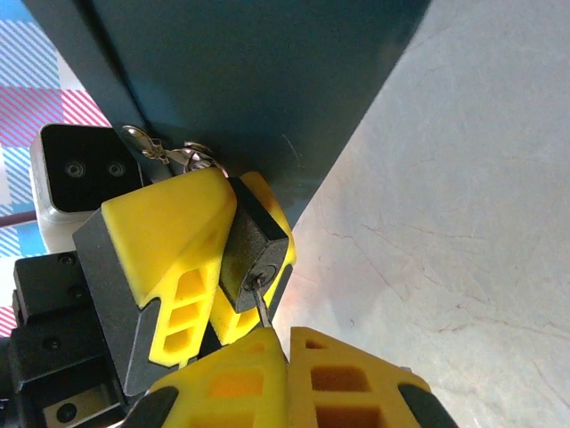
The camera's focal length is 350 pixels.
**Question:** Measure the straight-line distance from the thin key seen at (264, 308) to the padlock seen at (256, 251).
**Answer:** Straight line: 2.2 cm.

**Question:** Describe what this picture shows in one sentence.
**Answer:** Two grippers with yellow fingers work next to a large dark box on a pale veined surface, one gripping a black lock-like block and the other at a thin metal piece in it.

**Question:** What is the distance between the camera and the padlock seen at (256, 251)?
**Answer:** 9.6 cm from the camera.

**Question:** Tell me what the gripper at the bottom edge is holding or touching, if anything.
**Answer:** It appears to be holding a thin metal piece, likely a key.

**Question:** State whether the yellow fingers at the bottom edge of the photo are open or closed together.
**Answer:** They are closed together, or very nearly so.

